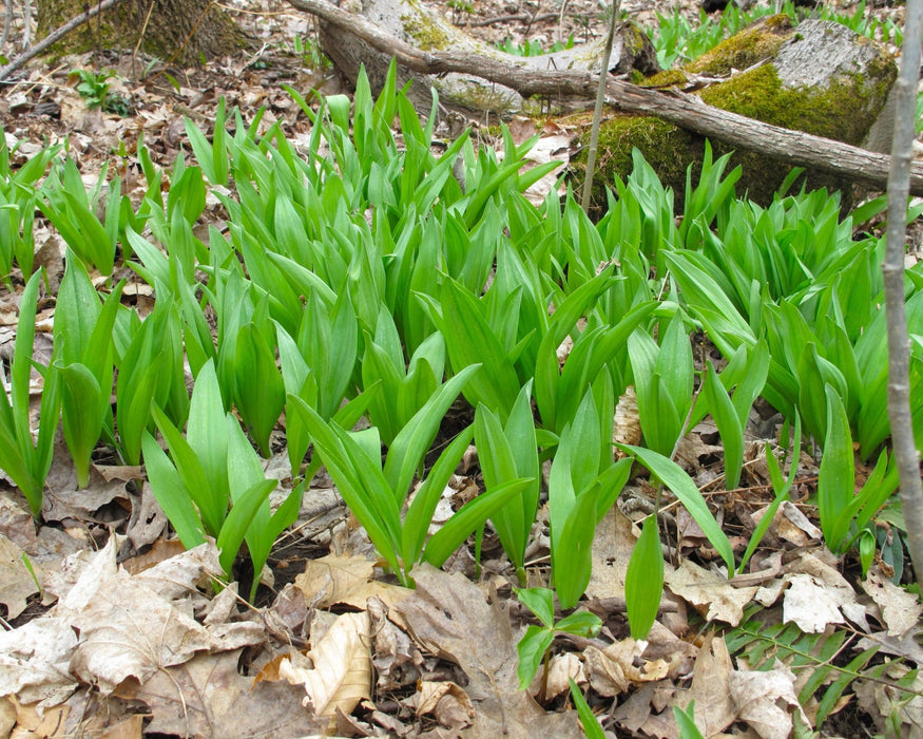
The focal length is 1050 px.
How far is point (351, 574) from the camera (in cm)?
88.3
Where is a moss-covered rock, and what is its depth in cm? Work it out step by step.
Location: (764, 92)
Opposite edges: (577, 162), (890, 57)
Size in the image = sqrt((890 - 577)^2 + (162 - 57)^2) = 330 px
Physical size: about 55.5 cm
Depth = focal length * physical size / size in the image = 1050 * 55.5 / 330 = 176.6 cm
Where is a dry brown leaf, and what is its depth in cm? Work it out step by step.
Location: (344, 583)
Opposite edges: (295, 578), (409, 590)
Size in the image = sqrt((409 - 295)^2 + (590 - 578)^2) = 115 px
Physical size: about 9.6 cm
Depth = focal length * physical size / size in the image = 1050 * 9.6 / 115 = 87.7 cm
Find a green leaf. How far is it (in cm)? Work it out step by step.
Location: (837, 473)
Opposite edges: (832, 386), (834, 551)
Size in the image = sqrt((834 - 832)^2 + (551 - 386)^2) = 165 px
Physical size: about 14.0 cm
Depth = focal length * physical size / size in the image = 1050 * 14.0 / 165 = 89.1 cm
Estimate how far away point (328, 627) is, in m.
0.83
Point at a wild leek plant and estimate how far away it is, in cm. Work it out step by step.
Location: (397, 479)
Opposite edges: (289, 397), (468, 534)
Size in the image = sqrt((468 - 289)^2 + (534 - 397)^2) = 225 px
Physical size: about 18.1 cm
Depth = focal length * physical size / size in the image = 1050 * 18.1 / 225 = 84.5 cm
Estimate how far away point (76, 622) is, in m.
0.81
